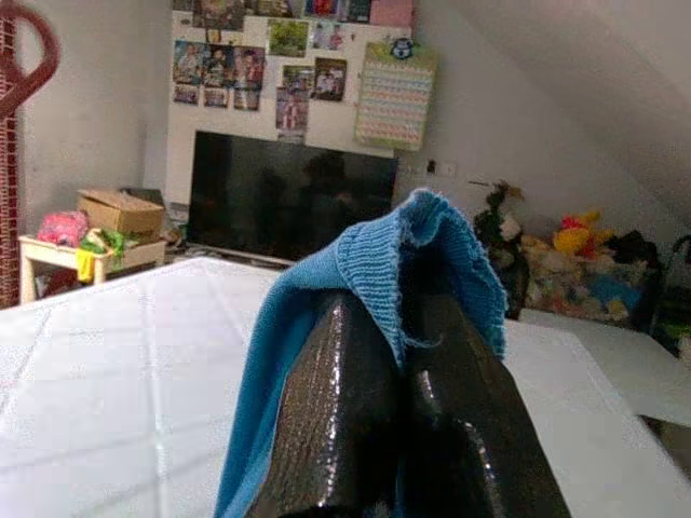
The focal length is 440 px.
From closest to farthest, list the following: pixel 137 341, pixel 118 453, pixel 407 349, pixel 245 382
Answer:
pixel 407 349 < pixel 245 382 < pixel 118 453 < pixel 137 341

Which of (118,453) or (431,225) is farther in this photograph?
(118,453)

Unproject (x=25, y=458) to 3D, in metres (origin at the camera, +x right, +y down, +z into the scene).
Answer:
(-0.216, 0.138, 0.300)

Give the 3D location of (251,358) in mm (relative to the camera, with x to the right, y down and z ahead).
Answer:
(-25, 28, 119)

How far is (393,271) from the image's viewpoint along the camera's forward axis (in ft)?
0.226

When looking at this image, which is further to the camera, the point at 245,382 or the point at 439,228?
the point at 245,382

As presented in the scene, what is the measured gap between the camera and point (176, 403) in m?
0.390

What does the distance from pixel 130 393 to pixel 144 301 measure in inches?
9.65

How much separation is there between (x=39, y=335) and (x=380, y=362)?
20.93 inches

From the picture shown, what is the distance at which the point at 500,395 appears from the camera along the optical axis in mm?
61

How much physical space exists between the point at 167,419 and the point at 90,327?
213 millimetres

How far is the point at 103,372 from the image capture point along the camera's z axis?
1.372 ft

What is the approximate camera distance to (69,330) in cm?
49.2

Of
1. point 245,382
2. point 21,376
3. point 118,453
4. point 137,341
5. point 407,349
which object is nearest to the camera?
point 407,349

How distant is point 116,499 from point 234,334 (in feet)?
0.943

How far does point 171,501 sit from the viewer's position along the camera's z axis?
0.283m

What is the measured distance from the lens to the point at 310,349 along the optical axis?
0.067 metres

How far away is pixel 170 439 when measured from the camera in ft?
1.114

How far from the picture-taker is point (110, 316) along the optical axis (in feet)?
1.792

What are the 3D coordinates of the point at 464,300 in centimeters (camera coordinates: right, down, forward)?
(2.4, 0.9, 8.6)

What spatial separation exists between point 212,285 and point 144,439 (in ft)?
1.402

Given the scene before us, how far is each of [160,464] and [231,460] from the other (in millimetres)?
233
